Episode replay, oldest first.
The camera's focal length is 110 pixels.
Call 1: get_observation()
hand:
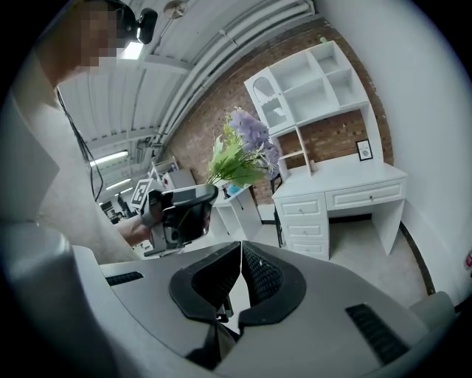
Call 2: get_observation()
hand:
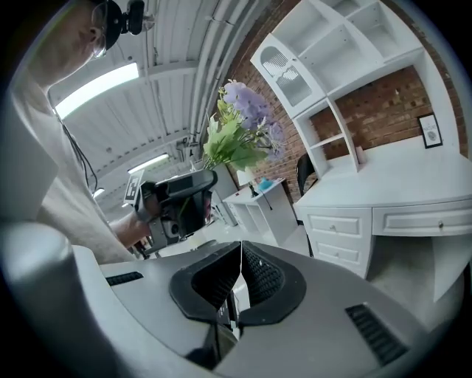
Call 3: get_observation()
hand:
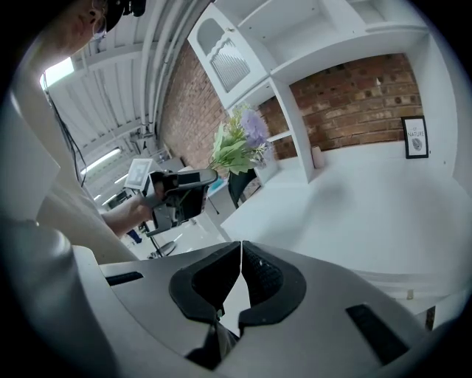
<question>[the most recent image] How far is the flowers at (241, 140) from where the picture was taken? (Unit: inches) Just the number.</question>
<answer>8.0</answer>
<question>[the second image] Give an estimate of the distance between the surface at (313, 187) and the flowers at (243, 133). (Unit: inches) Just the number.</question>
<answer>29.1</answer>
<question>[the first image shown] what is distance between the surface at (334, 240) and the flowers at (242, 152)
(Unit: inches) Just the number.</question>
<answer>56.3</answer>
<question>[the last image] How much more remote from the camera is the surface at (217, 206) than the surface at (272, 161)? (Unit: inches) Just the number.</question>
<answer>16.4</answer>
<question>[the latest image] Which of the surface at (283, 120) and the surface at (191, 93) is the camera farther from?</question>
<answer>surface at (191, 93)</answer>
